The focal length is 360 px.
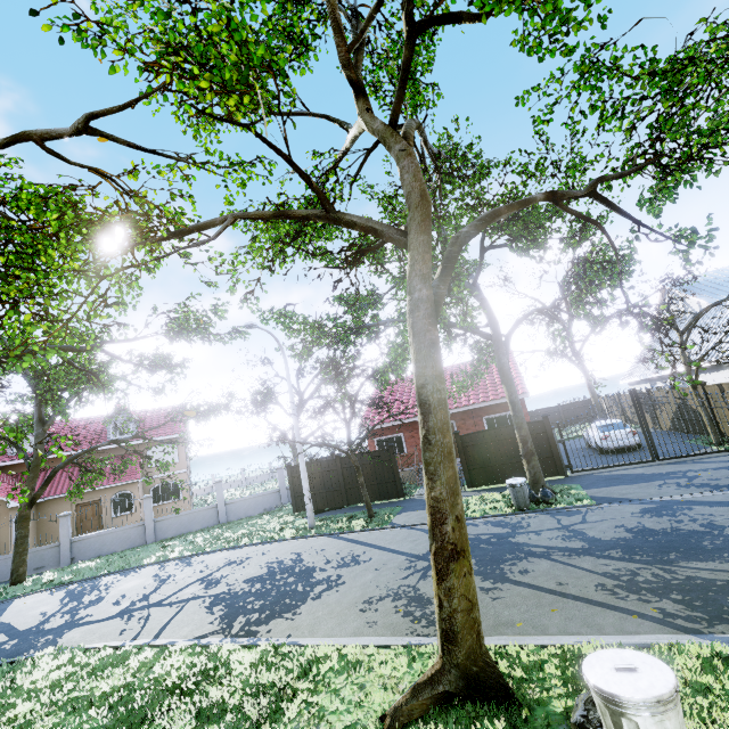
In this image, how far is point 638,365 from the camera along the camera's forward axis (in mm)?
29344

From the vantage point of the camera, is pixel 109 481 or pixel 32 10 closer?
pixel 32 10

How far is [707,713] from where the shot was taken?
3521mm

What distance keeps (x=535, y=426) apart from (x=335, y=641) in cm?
1235

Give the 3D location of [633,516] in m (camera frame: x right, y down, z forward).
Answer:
(7.00, 3.95, 9.47)

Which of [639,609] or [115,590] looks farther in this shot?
[115,590]

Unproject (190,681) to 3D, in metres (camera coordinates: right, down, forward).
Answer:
(-2.82, 5.16, 5.93)

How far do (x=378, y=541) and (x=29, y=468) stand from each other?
1676 cm

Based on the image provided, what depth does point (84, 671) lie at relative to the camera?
7016 millimetres

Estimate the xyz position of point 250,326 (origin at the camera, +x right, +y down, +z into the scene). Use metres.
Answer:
(-4.59, -1.53, 14.61)

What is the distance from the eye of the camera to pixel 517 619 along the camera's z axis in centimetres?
599

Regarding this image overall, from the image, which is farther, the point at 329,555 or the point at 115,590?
the point at 115,590

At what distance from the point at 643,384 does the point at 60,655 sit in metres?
34.8

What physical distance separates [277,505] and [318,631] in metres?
16.9

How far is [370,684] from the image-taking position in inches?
200

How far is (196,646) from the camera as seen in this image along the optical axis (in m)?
7.13

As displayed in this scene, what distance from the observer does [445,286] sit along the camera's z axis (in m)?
5.81

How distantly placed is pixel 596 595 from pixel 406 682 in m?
3.63

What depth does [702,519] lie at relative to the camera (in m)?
8.38

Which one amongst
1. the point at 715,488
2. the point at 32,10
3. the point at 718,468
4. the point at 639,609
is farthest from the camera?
the point at 718,468

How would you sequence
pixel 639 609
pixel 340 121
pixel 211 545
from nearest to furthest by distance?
pixel 639 609 → pixel 340 121 → pixel 211 545

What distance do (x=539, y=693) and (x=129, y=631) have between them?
30.2 feet

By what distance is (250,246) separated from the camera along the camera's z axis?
406 inches
